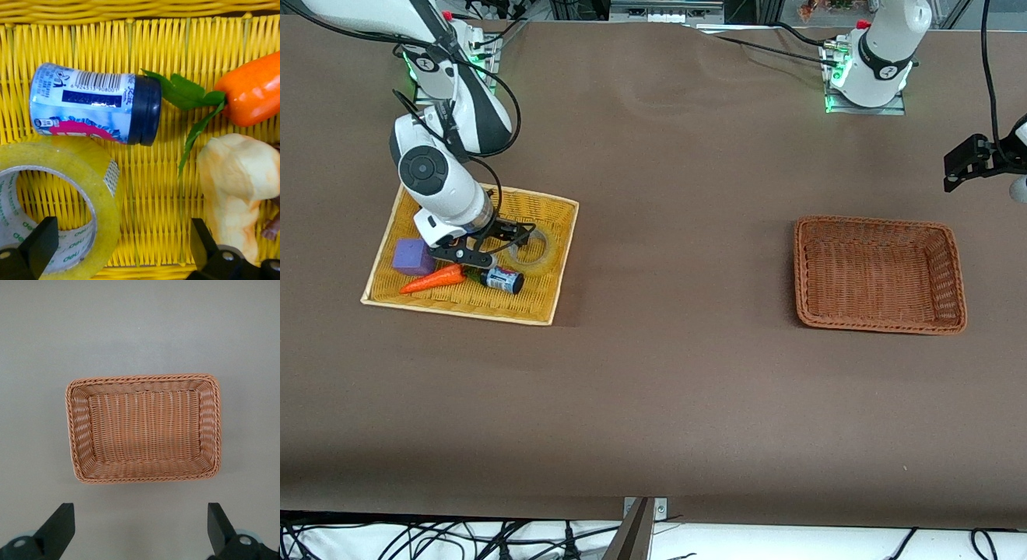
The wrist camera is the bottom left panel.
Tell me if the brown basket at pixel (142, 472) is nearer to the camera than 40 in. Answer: yes
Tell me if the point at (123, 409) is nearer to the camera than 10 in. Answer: no
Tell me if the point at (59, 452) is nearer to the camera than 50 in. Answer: yes
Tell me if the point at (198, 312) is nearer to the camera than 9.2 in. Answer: no
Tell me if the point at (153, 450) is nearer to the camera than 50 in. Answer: yes
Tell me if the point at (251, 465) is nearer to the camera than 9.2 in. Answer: no
